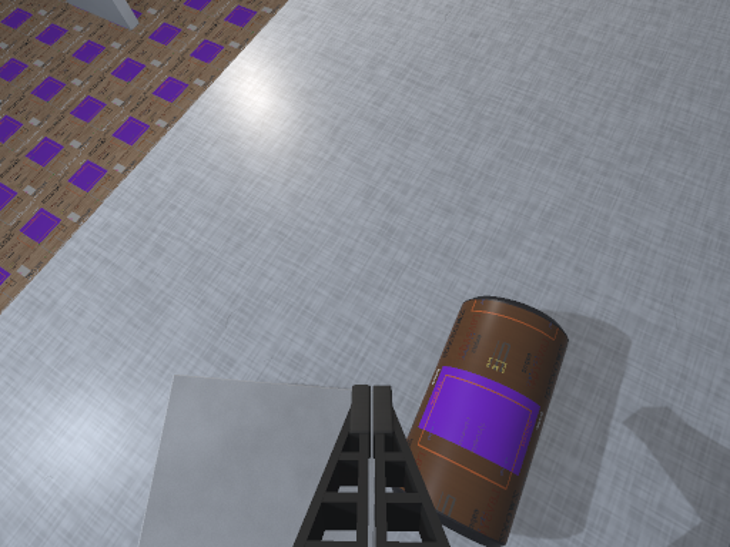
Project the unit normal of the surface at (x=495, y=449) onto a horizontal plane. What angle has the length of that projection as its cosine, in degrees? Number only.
76
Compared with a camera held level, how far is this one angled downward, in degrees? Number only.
68
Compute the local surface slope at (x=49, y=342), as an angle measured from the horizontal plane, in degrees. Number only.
0
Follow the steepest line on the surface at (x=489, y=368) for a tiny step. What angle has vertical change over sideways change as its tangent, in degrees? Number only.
14
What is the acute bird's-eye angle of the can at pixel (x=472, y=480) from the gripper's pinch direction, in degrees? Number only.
65
